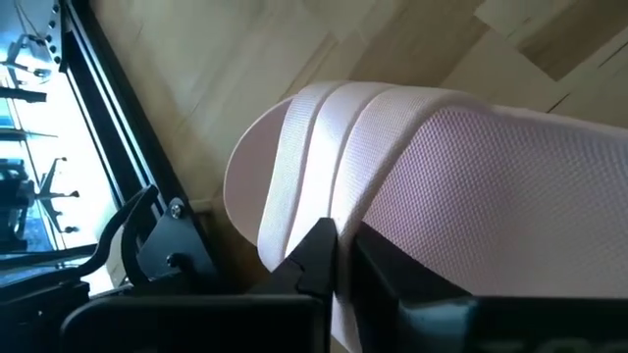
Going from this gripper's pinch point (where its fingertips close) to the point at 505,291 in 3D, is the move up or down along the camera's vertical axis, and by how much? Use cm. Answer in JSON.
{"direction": "down", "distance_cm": 2.5}

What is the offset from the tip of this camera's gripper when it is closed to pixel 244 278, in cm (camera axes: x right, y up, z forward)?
(-5.8, -4.8, 10.4)

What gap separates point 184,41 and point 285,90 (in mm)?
112

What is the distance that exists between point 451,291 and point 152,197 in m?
0.24

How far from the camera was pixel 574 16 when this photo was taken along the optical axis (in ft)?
0.36

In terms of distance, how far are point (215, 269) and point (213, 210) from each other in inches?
1.70

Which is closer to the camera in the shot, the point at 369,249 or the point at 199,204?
the point at 369,249

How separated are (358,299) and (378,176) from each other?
3.4 centimetres

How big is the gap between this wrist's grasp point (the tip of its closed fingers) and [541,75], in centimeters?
9.3

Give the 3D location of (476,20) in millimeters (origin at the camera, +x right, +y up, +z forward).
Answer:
(65, 65, 128)

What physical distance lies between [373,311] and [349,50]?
131 millimetres

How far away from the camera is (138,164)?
274 millimetres

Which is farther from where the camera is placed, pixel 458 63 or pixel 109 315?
pixel 458 63

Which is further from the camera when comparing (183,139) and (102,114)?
(102,114)

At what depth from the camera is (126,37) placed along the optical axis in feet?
0.97

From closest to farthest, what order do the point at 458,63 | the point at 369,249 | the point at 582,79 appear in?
the point at 369,249
the point at 582,79
the point at 458,63

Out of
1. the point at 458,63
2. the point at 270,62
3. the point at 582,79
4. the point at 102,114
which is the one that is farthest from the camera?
the point at 102,114

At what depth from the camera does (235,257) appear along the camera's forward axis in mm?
219

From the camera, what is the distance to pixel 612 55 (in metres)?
0.10

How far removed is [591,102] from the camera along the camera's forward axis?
0.11m

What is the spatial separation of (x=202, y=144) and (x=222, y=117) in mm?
29

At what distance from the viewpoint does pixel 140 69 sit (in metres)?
0.28

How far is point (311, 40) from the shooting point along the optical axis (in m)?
0.17

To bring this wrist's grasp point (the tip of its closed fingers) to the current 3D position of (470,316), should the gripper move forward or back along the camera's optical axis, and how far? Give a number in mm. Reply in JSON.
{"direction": "back", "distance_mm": 72}

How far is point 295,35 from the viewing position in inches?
7.10

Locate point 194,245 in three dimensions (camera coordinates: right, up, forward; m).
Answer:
(-0.083, -0.046, 0.218)

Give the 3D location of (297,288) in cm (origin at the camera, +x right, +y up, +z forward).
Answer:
(-0.3, -2.1, 6.0)
